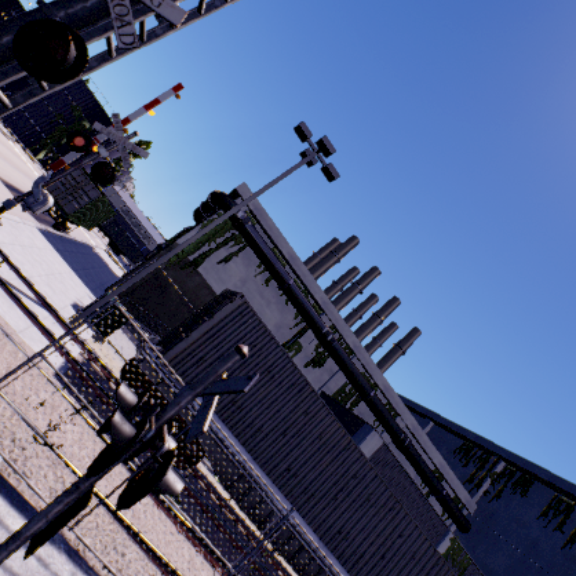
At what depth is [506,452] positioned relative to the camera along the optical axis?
3659cm

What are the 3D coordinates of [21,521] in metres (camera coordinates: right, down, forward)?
(-3.06, 2.67, 5.94)

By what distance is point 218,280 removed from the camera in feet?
98.0

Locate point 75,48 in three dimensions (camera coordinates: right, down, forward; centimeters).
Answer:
(-234, -268, 491)

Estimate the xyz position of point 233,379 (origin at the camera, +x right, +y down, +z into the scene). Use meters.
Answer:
(-0.35, 0.61, 3.22)

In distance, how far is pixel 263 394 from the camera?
12.6 meters

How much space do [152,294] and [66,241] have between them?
594cm

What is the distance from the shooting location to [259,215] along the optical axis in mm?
29376

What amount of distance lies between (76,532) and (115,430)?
449 cm

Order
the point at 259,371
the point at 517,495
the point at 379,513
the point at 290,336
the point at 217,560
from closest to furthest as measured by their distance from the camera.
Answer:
the point at 217,560
the point at 259,371
the point at 379,513
the point at 290,336
the point at 517,495

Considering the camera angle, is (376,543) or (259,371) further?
(376,543)

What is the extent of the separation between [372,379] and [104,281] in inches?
782

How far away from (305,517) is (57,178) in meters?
13.0

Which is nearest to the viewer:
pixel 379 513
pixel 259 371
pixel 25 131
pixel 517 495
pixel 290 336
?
pixel 259 371

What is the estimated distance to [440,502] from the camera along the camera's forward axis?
34.4m

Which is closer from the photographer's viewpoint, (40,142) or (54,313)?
(54,313)

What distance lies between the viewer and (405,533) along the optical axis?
1413 cm

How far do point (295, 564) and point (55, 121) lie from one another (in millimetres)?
71425

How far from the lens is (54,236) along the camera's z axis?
2501 cm

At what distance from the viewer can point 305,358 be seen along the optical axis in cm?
3167

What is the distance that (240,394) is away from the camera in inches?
488

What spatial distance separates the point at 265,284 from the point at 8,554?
27794mm

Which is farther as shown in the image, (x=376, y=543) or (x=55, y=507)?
(x=376, y=543)
